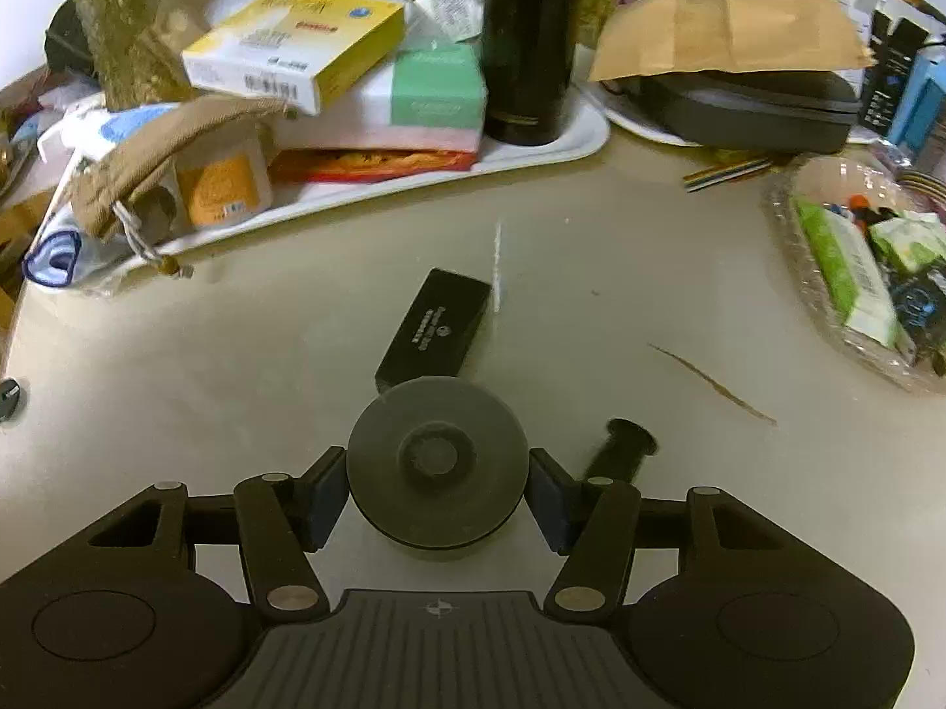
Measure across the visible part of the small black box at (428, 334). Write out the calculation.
True size ≈ 3.2 cm
Edge pixels: (402, 321), (465, 354)
Size in pixels = √((465 − 402)² + (354 − 321)²) = 71 px
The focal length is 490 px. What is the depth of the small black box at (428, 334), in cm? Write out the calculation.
Distance = focal length × true size ÷ size in pixels = 490 × 3.2 ÷ 71 = 22.1 cm
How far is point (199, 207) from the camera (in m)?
0.242
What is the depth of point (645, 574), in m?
0.162
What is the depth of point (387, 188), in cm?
26.8
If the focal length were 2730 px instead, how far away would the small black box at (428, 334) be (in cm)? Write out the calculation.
Distance = focal length × true size ÷ size in pixels = 2730 × 3.2 ÷ 71 = 123.0 cm
